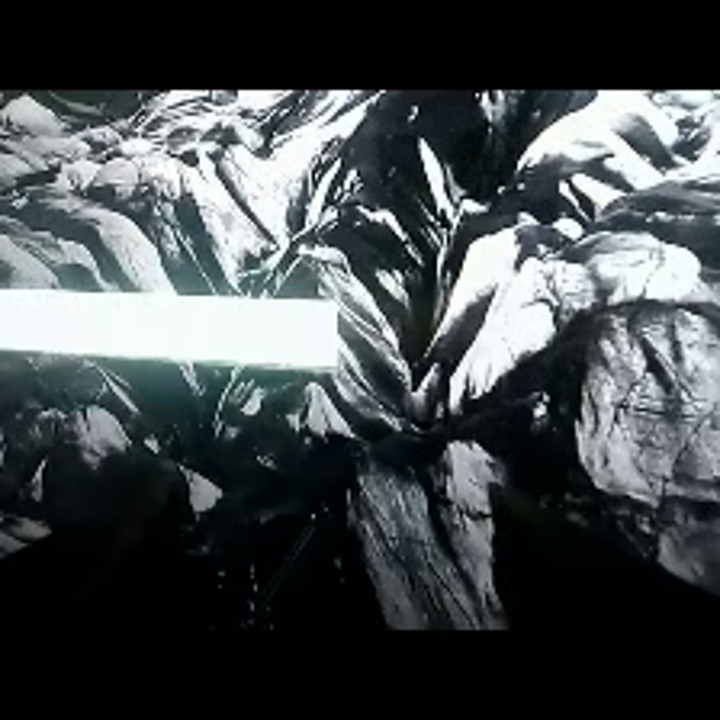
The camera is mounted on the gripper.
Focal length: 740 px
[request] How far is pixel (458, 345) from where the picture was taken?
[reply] 31.9 centimetres
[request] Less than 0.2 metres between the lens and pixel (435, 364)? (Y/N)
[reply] N
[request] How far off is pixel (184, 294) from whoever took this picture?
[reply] 34.3 centimetres
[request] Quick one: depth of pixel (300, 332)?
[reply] 33.4 centimetres
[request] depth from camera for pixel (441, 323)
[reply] 31.8 centimetres
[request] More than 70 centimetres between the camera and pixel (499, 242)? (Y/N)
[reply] N
